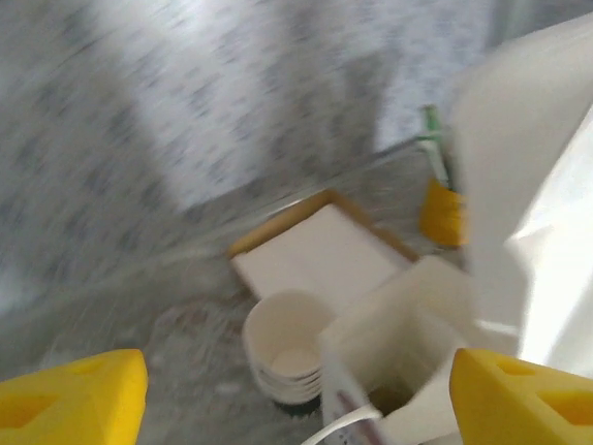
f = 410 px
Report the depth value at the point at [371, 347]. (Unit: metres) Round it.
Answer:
approx. 0.35 metres
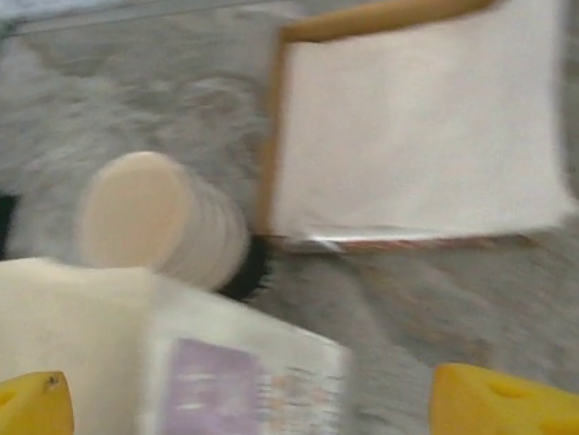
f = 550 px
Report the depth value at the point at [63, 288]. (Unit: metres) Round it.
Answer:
approx. 0.27 metres
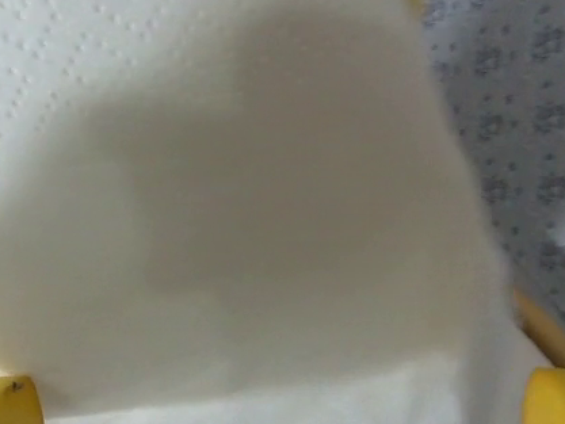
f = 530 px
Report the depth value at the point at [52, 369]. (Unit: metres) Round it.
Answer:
approx. 0.09 metres
